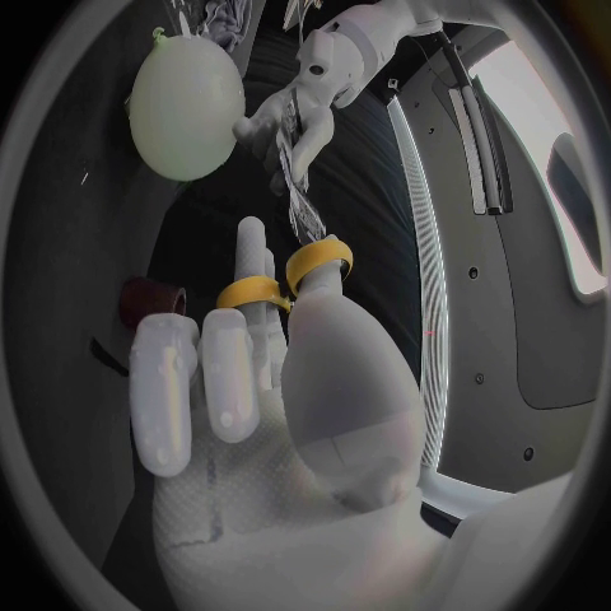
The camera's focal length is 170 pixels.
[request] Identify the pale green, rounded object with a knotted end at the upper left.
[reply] It is an inflated balloon.
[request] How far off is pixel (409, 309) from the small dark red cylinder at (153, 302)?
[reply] 1489 mm
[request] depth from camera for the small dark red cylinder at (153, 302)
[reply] 228 mm
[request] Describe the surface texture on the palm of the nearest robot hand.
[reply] The palm is covered in a fine, regular grid of small bumps or dots.
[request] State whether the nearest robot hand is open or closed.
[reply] Partly closed, with some fingers curled
